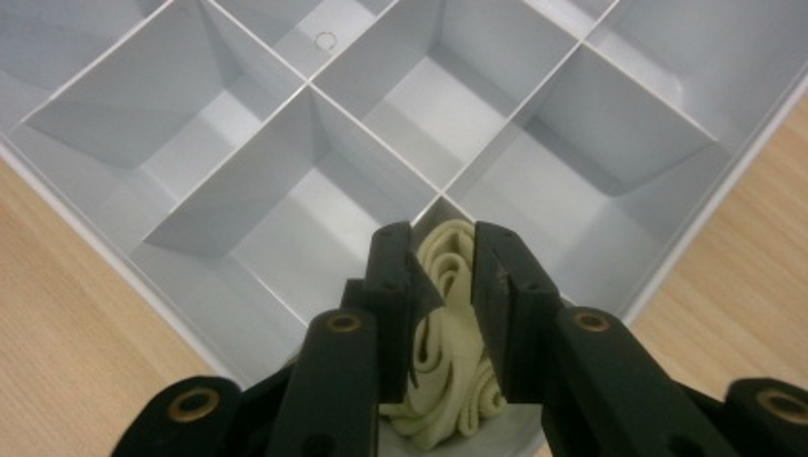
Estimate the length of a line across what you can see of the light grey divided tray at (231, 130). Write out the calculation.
True span ≈ 18.9 cm
Edge pixels: (40, 192), (725, 192)
Apparent span = 725 - 40 = 685 px
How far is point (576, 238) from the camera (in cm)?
19.1
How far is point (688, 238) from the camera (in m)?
0.111
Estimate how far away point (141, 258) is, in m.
0.121
